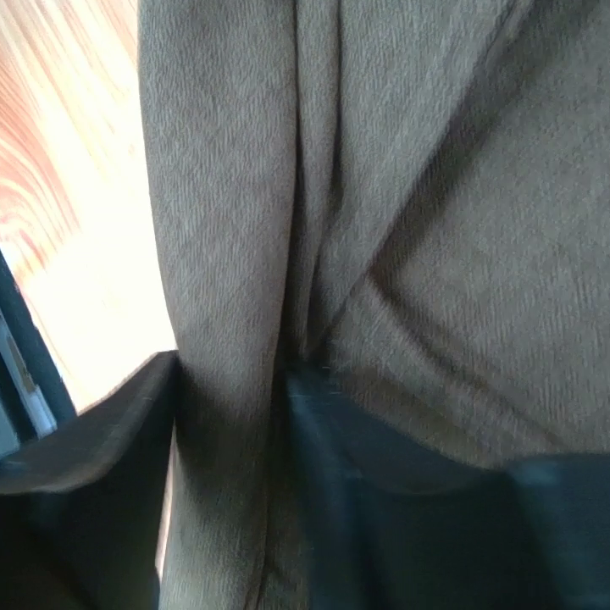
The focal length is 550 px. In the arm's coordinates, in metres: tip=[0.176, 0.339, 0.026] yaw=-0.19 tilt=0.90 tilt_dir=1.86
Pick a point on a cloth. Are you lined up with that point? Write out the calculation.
Cloth: at (467, 179)
Spot straight below the gripper: (233, 365)
Gap right in the image ≈ 0.056 m
Gap up in the image ≈ 0.046 m
Image right, in the arm's axes = (cos(yaw), sin(yaw)) = (cos(-0.19), sin(-0.19)) = (0.982, -0.189)
Image up, in the arm's axes = (-sin(yaw), cos(yaw)) = (0.189, 0.982)
Move = gap right * image right + gap up * image up = 0.056 * (0.982, -0.189) + 0.046 * (0.189, 0.982) = (0.064, 0.035) m
Goal = tip + move = (0.176, 0.339) + (0.064, 0.035) = (0.240, 0.374) m
Distance to move = sqrt(0.064^2 + 0.035^2) = 0.073 m
Lined up (within 0.02 m)? 0.073 >= 0.02, so no
